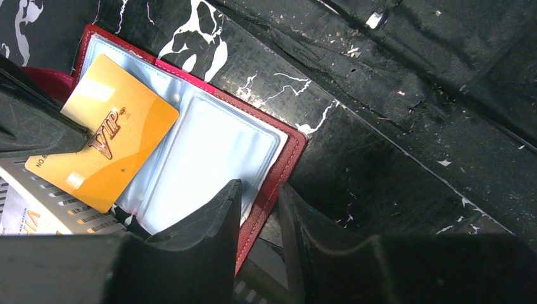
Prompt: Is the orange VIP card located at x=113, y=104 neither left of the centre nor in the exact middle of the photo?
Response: no

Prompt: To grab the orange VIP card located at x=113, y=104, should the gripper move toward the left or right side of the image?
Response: left

